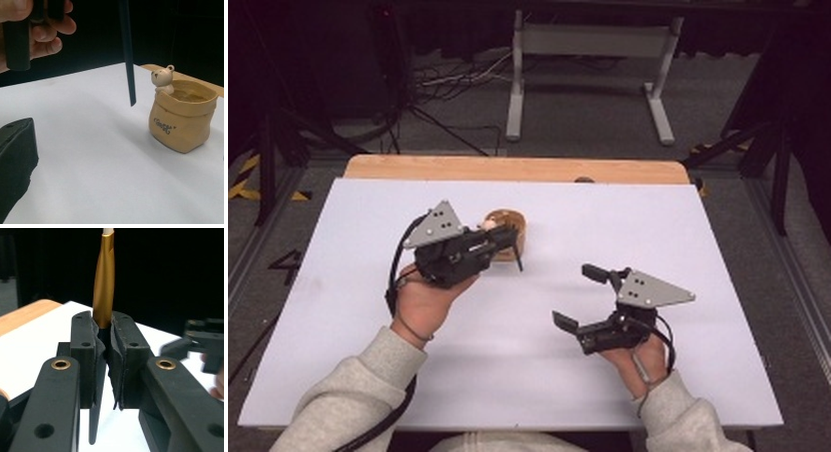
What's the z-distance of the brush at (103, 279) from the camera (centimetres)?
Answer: About 10.2 centimeters.
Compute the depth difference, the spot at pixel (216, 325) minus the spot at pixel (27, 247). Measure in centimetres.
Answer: About -103.4 centimeters.
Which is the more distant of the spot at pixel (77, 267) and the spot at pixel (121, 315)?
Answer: The spot at pixel (77, 267).
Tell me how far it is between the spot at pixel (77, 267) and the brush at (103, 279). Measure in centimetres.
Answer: About 112.6 centimeters.
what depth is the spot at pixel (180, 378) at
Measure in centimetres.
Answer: About 7.2 centimeters.
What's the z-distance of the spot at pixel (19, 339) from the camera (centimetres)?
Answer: About 42.9 centimeters.
